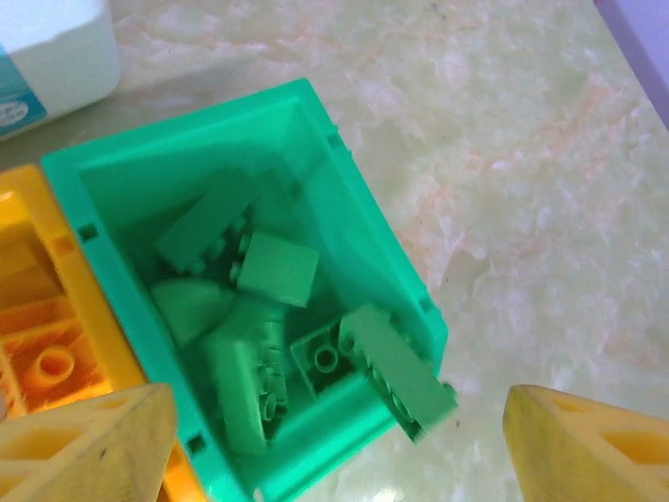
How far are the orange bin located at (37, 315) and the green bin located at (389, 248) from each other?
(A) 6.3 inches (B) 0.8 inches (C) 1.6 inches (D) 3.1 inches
(A)
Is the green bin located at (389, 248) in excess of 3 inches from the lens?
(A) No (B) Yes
(B)
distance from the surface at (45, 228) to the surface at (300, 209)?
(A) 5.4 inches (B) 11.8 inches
(A)
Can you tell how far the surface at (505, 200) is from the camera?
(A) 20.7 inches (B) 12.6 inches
(B)
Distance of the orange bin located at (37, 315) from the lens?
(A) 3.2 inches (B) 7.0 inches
(B)
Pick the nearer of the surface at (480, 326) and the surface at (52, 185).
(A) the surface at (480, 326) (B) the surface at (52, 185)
(B)
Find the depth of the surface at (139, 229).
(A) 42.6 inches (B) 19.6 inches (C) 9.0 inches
(C)
